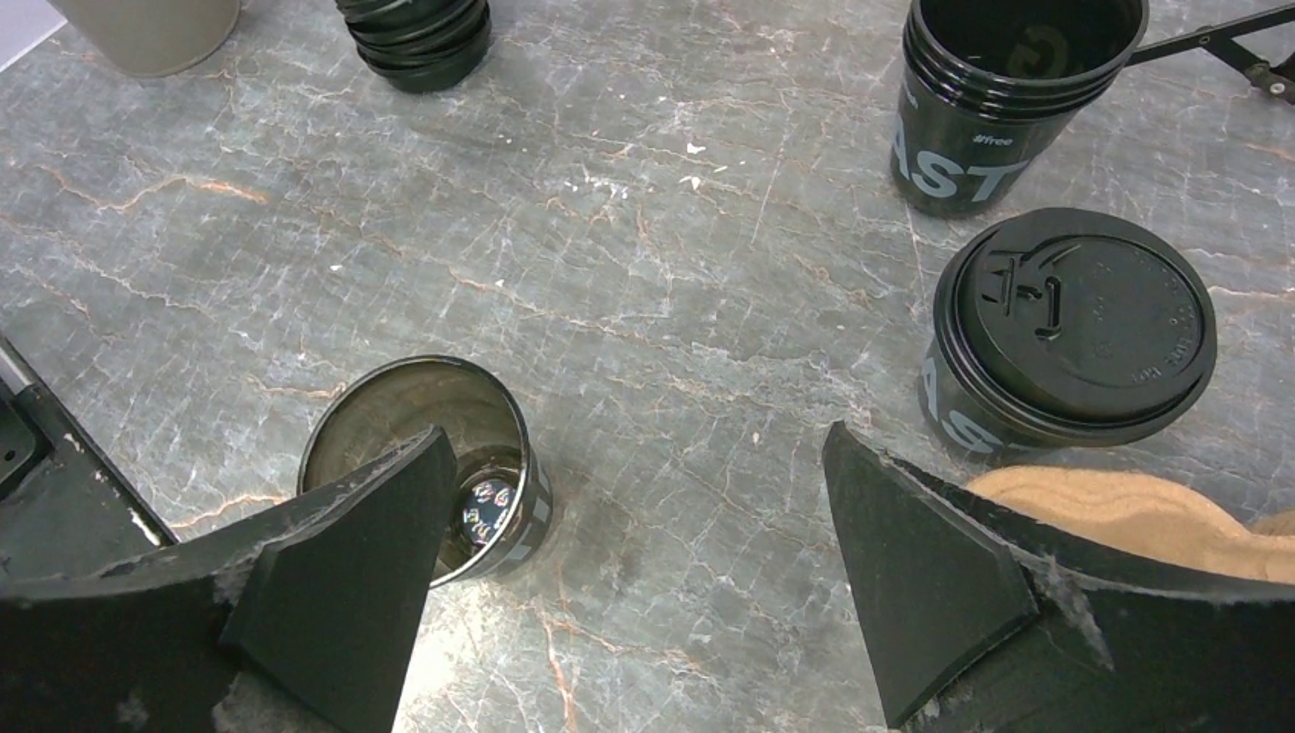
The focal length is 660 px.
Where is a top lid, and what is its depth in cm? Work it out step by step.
Location: (1086, 312)
Endpoints: (959, 316), (1213, 316)
Size in the image = 1213 - 959 = 254 px
True size ~ 8.2 cm
Depth = focal length * true size / size in the image = 660 * 8.2 / 254 = 21.3 cm
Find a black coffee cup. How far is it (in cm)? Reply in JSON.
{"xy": [1010, 60], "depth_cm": 32.4}
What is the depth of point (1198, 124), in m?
0.364
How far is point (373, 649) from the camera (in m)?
0.106
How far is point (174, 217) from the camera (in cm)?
42.9
